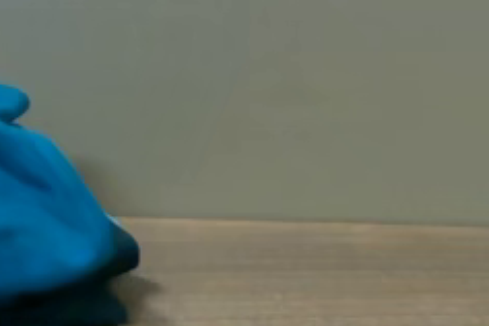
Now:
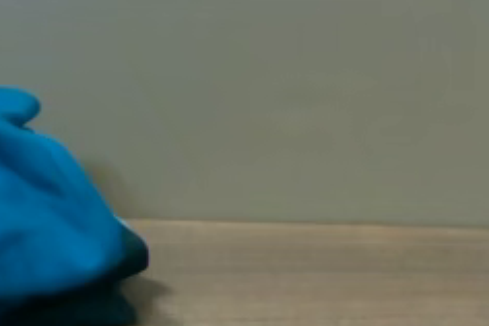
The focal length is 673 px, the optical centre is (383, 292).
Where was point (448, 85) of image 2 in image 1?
[441, 83]
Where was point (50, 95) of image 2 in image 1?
[41, 92]
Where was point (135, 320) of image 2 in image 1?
[125, 319]
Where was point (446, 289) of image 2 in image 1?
[438, 287]
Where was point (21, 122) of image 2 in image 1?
[10, 118]
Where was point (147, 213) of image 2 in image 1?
[139, 211]
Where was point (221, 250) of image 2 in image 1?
[213, 248]
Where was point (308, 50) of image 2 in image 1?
[300, 47]
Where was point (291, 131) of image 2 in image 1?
[283, 128]
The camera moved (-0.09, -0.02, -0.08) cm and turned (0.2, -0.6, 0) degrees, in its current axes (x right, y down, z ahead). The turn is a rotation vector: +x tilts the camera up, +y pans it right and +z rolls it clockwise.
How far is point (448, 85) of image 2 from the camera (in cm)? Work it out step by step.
Same point in image 1: (441, 83)
Lens distortion: small
Corrected for the turn = (441, 83) rotated by (-0.2, 0.6, 0) degrees = (448, 85)
Shift in x = 448 - 448 = 0 px, too small to triangulate
Depth ≈ 56.8 cm
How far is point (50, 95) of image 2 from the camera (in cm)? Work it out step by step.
Same point in image 1: (41, 92)
Lens distortion: small
Corrected for the turn = (41, 92) rotated by (-0.2, 0.6, 0) degrees = (50, 96)
Shift in y = 96 - 95 = 1 px, too small to triangulate
Depth ≈ 53.3 cm
